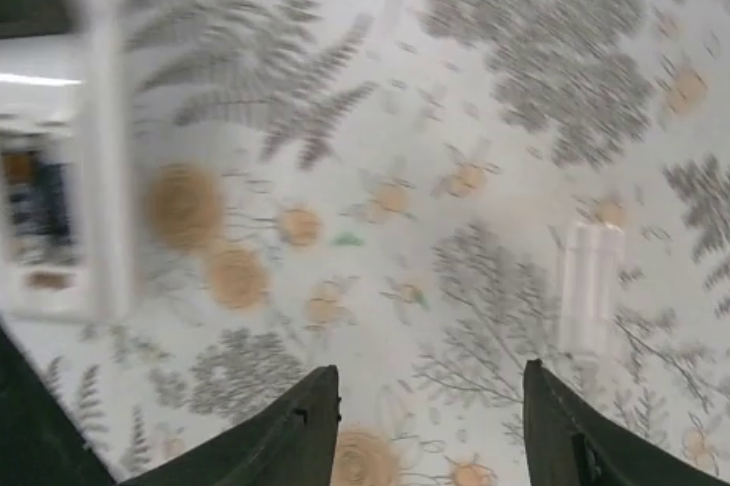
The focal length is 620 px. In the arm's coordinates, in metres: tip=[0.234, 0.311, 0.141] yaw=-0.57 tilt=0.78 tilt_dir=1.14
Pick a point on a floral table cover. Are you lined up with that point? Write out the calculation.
Floral table cover: at (375, 132)
Spot straight below the gripper: (473, 314)
Gap right in the image ≈ -0.043 m
Gap up in the image ≈ 0.080 m
Image right, in the arm's axes = (cos(yaw), sin(yaw)) = (cos(-0.57), sin(-0.57)) = (0.842, -0.540)
Image up, in the arm's axes = (-sin(yaw), cos(yaw)) = (0.540, 0.842)
Move = gap right × image right + gap up × image up = -0.043 × (0.842, -0.540) + 0.080 × (0.540, 0.842) = (0.007, 0.091) m
Goal = tip + move = (0.234, 0.311) + (0.007, 0.091) = (0.241, 0.402) m
Length of the move = √(0.007² + 0.091²) = 0.091 m
Lined up (within 0.02 m)? 0.091 ≥ 0.02, so no
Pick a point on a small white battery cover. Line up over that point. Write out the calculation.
Small white battery cover: at (595, 246)
Spot straight below the gripper: (473, 314)
Gap right in the image ≈ 0.052 m
Gap up in the image ≈ 0.031 m
Image right, in the arm's axes = (cos(yaw), sin(yaw)) = (cos(-0.57), sin(-0.57)) = (0.842, -0.540)
Image up, in the arm's axes = (-sin(yaw), cos(yaw)) = (0.540, 0.842)
Move = gap right × image right + gap up × image up = 0.052 × (0.842, -0.540) + 0.031 × (0.540, 0.842) = (0.061, -0.002) m
Goal = tip + move = (0.234, 0.311) + (0.061, -0.002) = (0.295, 0.309) m
Length of the move = √(0.061² + (-0.002)²) = 0.061 m
Lined up before the move (within 0.02 m)? 0.061 ≥ 0.02, so no
